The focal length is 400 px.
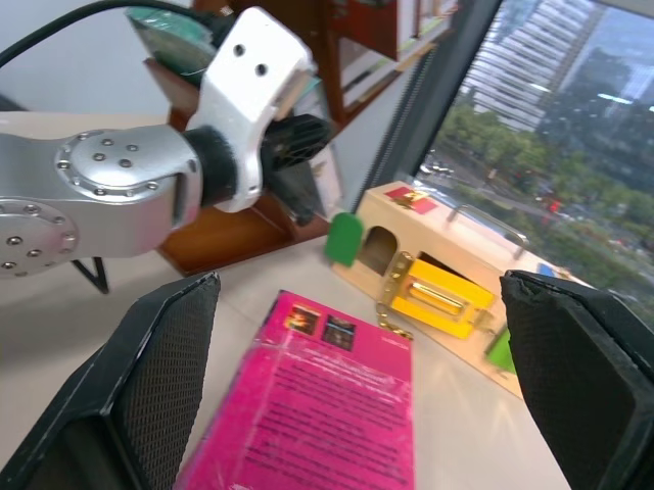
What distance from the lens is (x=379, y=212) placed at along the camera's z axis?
0.463 meters

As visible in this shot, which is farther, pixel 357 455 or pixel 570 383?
pixel 357 455

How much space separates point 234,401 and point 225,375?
1.81 inches

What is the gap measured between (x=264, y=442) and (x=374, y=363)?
0.129 m

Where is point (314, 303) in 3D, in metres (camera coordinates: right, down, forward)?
(-0.008, 0.058, 0.398)

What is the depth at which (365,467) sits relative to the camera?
277 mm

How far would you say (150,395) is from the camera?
65 millimetres

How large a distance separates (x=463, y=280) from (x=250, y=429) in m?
0.264

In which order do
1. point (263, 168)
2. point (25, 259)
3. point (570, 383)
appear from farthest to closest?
point (263, 168) → point (25, 259) → point (570, 383)

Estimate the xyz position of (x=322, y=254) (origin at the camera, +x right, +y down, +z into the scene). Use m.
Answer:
(0.000, 0.013, 0.530)

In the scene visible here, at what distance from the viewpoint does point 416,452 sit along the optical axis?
329 millimetres

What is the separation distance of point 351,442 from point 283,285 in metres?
0.199

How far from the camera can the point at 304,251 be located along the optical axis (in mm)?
523

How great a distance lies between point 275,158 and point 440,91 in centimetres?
67.2

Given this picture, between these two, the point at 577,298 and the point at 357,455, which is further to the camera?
the point at 357,455

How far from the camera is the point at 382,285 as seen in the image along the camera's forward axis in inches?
18.62

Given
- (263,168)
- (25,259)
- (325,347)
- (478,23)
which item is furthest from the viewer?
(478,23)

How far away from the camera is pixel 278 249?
502 millimetres

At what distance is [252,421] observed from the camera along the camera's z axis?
0.273 meters

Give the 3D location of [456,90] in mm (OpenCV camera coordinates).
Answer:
(279, -322, 839)

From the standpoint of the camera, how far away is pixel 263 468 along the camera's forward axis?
25.2cm

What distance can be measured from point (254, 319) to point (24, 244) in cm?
24.0

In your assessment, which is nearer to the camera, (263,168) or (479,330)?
(263,168)
